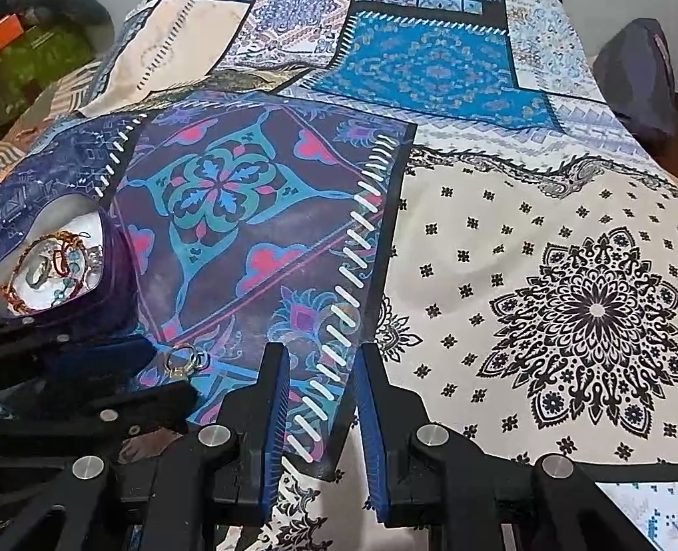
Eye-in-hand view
the spot at pixel (320,10) depth - 527 mm
distance from the spot at pixel (110,251) to the spot at pixel (394,410) - 193 mm
camera proximity the spot at pixel (215,448) vs the spot at pixel (479,349) - The spot at pixel (215,448)
the spot at pixel (110,251) depth - 211 mm
